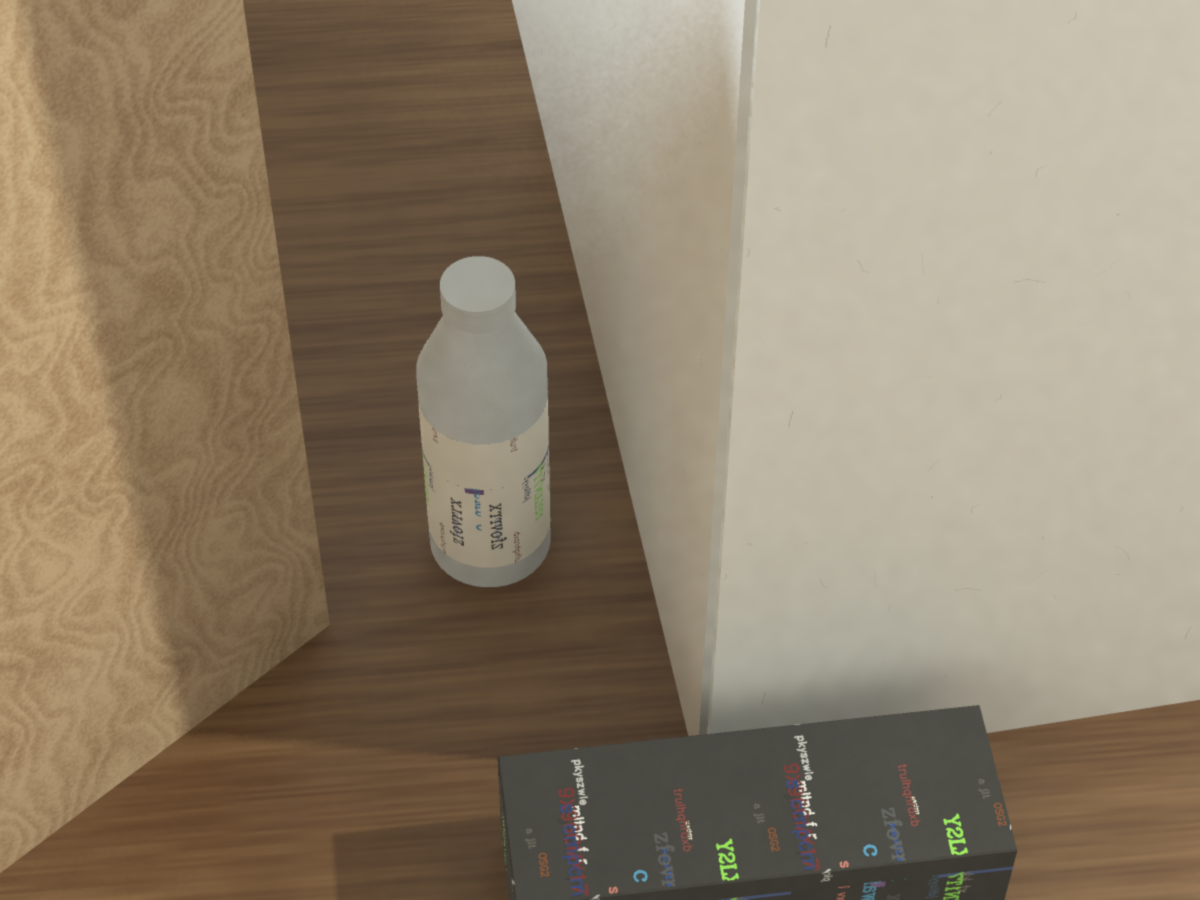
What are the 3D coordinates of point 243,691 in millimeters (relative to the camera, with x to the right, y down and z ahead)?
(-154, 104, 1107)

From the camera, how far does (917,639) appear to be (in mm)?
1028

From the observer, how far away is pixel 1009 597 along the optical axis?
101.6 cm

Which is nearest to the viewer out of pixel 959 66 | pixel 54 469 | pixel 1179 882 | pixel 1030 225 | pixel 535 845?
pixel 959 66

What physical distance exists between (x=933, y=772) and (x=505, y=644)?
0.213 meters

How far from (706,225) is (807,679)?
242 mm

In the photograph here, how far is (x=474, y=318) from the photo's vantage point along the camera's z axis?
1.019 meters

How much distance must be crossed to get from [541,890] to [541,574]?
0.208 meters

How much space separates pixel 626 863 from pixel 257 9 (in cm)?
59.2

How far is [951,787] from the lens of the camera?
0.999 metres

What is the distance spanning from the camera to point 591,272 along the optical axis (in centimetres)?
120.3

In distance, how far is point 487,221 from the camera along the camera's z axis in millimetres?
1280

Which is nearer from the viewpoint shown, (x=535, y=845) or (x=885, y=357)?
(x=885, y=357)

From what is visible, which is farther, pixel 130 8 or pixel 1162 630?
pixel 1162 630

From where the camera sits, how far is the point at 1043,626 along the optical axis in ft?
3.403

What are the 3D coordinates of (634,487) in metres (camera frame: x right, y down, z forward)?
(0.016, 0.017, 1.157)

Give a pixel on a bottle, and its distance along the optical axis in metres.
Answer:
[484, 430], 1.055 metres

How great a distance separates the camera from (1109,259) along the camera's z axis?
86.4cm
